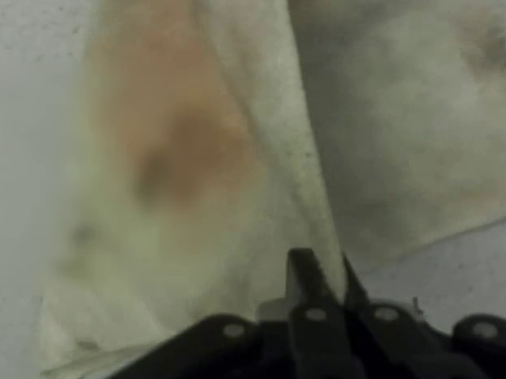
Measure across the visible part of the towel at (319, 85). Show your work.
Actual span ≈ 19.4 cm
Edge pixels: (75, 157), (505, 31)
Span in the image = √((505 - 75)² + (157 - 31)²) = 448 px
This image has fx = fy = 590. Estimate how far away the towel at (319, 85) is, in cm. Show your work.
Depth = focal length × actual span / span in the image = 590 × 19.4 / 448 = 25.5 cm
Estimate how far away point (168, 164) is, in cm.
27.5
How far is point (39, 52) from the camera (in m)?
0.265
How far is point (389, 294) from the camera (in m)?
0.297
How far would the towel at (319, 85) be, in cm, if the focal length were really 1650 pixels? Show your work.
Depth = focal length × actual span / span in the image = 1650 × 19.4 / 448 = 71.5 cm
